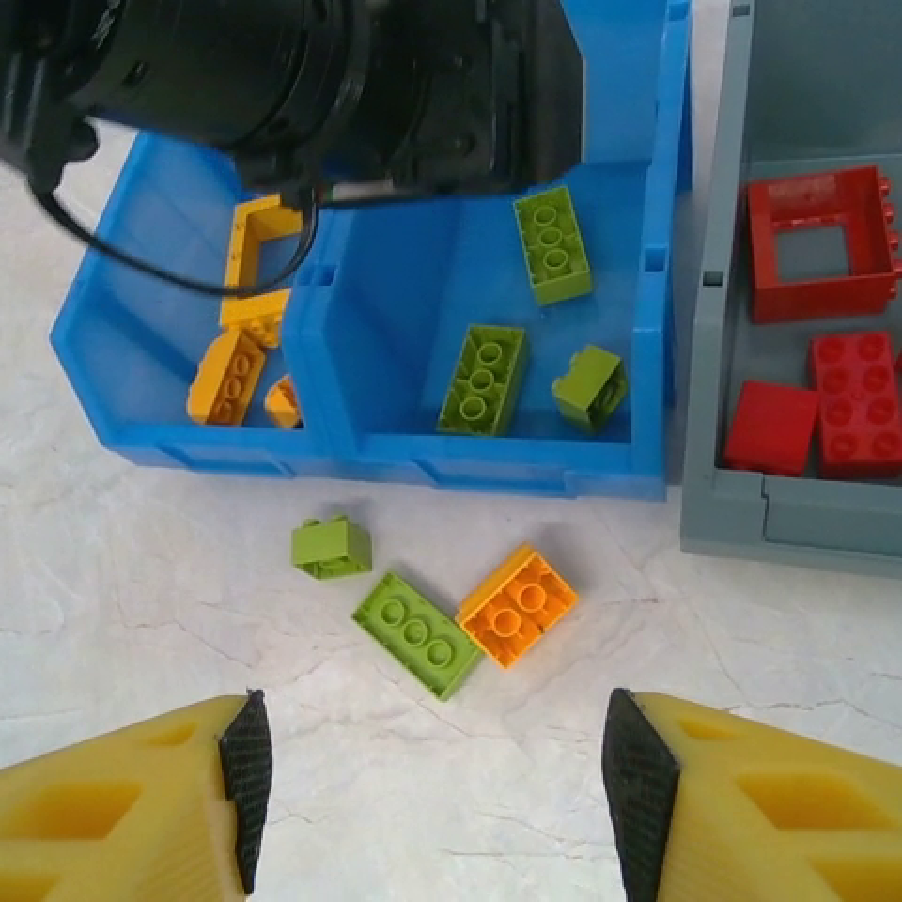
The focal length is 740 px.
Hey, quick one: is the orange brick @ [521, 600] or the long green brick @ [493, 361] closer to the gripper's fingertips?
orange brick
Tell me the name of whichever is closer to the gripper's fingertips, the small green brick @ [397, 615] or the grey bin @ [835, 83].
small green brick
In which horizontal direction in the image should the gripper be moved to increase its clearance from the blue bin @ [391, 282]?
right
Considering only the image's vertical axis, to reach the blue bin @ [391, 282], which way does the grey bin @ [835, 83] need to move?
down
